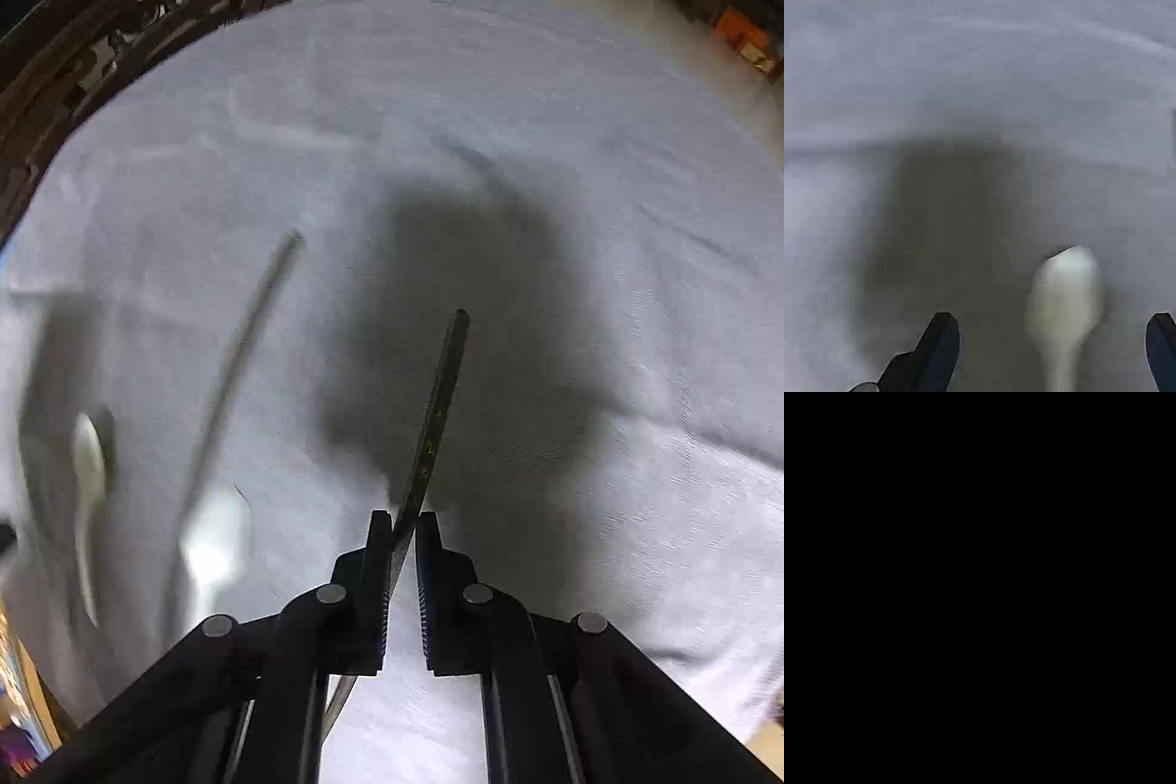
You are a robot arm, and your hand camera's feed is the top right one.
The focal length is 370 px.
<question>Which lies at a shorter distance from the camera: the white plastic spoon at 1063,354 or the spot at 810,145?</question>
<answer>The closer one is the white plastic spoon at 1063,354.</answer>
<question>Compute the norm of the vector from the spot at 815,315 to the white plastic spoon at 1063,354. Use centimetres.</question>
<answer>I get 13.7 centimetres.</answer>
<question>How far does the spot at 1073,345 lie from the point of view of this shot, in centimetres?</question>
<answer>Roughly 17.6 centimetres from the viewpoint.</answer>
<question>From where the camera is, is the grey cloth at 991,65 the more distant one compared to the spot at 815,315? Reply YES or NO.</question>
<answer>YES.</answer>
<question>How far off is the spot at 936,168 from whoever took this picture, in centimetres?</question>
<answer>Around 21.9 centimetres.</answer>
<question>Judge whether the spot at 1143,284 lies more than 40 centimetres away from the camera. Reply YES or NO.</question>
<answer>NO.</answer>
